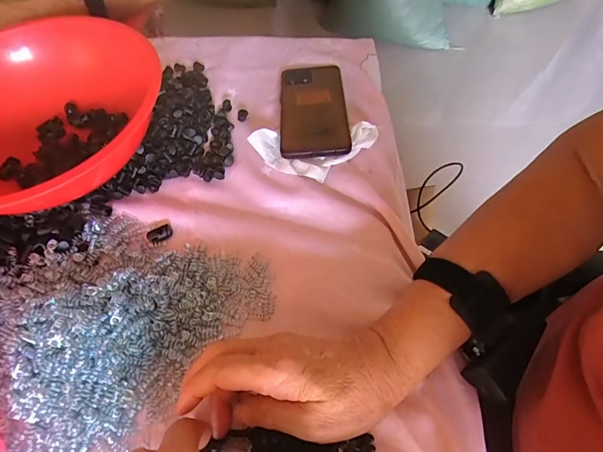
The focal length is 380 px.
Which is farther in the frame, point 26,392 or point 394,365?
point 26,392

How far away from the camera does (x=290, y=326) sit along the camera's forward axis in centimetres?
32.0

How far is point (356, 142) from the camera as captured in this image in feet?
1.322

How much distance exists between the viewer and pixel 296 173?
1.280 ft

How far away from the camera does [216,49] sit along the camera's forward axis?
53.0cm

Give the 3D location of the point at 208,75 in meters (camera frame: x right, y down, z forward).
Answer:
(-0.122, -0.196, 0.498)

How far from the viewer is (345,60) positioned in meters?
0.498

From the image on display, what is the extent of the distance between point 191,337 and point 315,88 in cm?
31.5

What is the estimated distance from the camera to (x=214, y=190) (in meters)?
0.399

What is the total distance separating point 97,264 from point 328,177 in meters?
0.236

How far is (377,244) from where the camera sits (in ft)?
1.131

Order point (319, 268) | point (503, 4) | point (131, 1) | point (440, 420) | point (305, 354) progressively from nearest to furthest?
1. point (305, 354)
2. point (440, 420)
3. point (319, 268)
4. point (131, 1)
5. point (503, 4)

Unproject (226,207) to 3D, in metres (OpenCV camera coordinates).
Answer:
(-0.077, -0.019, 0.388)

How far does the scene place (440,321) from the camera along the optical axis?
256mm

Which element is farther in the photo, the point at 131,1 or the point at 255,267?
the point at 131,1

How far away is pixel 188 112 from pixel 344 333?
29.9 cm

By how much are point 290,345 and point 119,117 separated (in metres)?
0.327

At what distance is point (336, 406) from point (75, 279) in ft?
0.842

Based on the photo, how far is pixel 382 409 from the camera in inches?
9.39

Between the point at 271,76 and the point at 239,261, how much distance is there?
10.68 inches

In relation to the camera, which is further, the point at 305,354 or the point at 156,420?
the point at 156,420

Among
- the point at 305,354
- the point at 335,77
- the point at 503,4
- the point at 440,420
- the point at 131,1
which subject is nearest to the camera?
the point at 305,354

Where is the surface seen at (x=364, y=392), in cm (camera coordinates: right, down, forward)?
(3.9, 10.3, 23.6)
